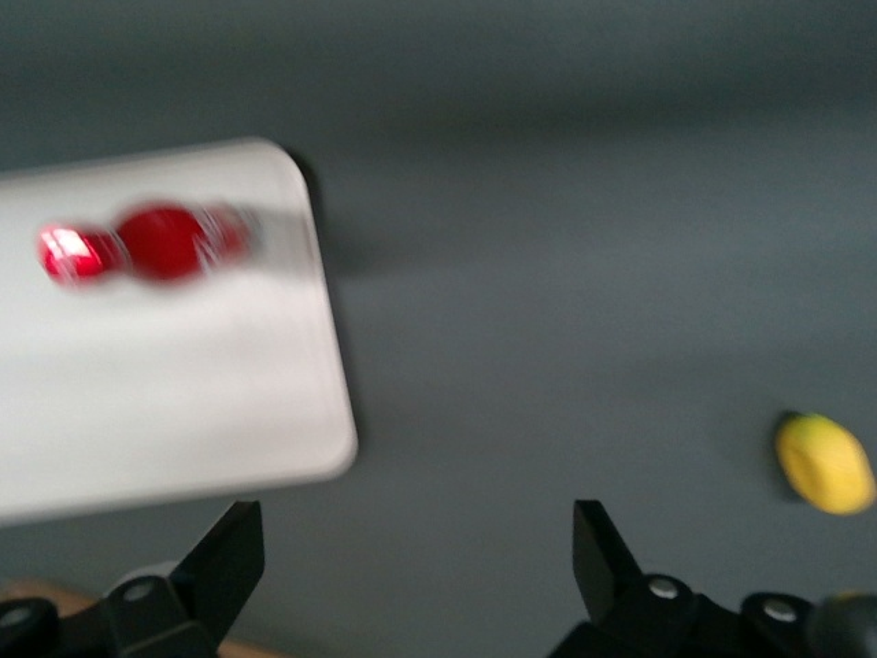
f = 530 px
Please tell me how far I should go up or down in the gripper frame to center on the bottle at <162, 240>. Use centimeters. Up by 8.4 centimeters
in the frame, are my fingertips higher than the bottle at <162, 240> No
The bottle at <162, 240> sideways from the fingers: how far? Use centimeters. Left by 14.3 centimeters
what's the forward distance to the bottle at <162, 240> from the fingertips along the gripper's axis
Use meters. 0.139 meters
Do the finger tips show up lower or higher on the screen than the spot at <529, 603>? Higher
